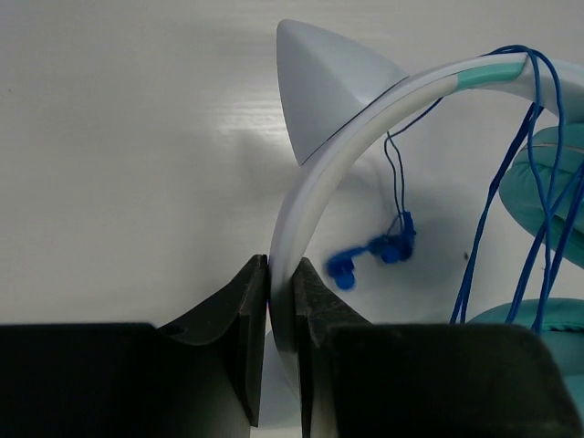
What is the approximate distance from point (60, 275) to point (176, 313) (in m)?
0.061

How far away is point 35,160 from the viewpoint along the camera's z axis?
0.573 ft

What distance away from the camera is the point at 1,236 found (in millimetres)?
172

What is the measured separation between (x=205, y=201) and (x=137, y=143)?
46 millimetres

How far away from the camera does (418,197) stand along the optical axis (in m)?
0.228

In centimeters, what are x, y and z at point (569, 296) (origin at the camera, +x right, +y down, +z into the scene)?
(20.2, 5.3, 25.9)

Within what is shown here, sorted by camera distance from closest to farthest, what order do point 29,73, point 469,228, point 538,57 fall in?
point 538,57 < point 29,73 < point 469,228

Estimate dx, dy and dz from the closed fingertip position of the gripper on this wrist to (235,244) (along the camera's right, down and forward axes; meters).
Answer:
(-0.027, -0.005, 0.051)

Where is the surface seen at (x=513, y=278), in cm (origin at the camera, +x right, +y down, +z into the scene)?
(15.3, 3.8, 24.7)

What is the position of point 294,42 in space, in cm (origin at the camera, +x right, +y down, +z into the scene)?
(0.0, -6.4, 12.5)

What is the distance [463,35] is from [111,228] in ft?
0.807

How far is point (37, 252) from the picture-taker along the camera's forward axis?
176 millimetres

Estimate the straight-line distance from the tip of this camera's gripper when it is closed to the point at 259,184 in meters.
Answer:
0.067

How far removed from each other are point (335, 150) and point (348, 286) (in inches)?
4.71

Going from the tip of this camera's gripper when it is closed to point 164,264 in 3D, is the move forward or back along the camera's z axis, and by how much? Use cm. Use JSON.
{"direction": "forward", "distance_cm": 4.2}

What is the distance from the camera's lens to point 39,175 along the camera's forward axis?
0.576 feet

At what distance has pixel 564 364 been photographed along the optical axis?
0.486 feet

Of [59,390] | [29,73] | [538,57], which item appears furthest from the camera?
[29,73]

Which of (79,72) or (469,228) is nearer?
(79,72)

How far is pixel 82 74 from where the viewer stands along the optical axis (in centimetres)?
17.9

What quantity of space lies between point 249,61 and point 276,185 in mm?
71

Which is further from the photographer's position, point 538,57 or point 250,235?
point 250,235

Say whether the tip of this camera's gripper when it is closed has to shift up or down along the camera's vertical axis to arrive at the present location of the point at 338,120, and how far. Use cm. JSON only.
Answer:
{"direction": "up", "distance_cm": 5.0}

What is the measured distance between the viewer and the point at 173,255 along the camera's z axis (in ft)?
0.631

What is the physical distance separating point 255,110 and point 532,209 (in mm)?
144

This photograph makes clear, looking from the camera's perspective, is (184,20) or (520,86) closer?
(520,86)

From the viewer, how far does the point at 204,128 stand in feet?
0.637
